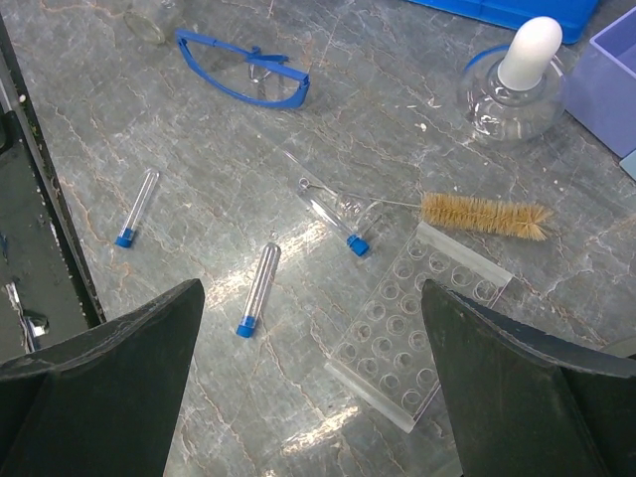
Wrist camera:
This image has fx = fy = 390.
Could you estimate how far the blue plastic bin near (x=601, y=81) is from the camera, in metres? Estimated at 0.270 meters.
What lateral offset separates the blue plastic bin near (x=601, y=81) from the gripper's fingertips, in metres? Estimate: 0.204 meters to the right.
